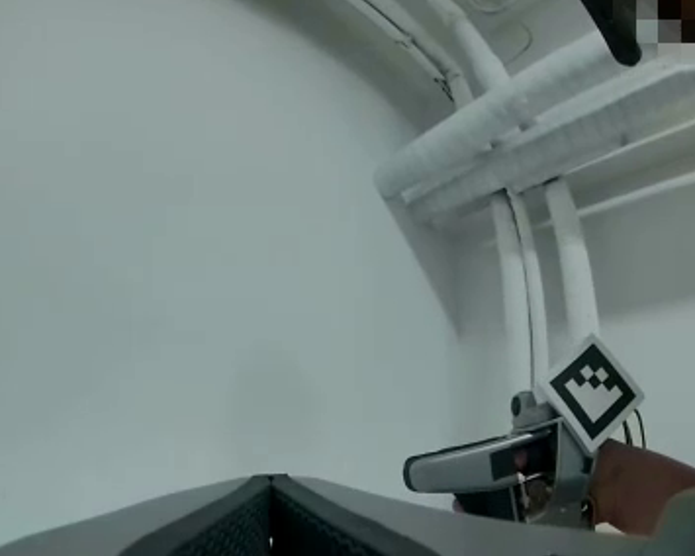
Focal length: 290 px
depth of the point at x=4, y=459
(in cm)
Around 20.8 centimetres.
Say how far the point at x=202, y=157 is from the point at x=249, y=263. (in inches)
I'd say 11.3 inches.
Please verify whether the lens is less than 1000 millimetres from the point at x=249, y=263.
Yes.
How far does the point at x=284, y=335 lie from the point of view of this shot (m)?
Approximately 0.646 metres.
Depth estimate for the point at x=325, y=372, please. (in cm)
Approximately 69.6 centimetres.
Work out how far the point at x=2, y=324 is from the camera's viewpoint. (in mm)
It's about 274 millimetres away.
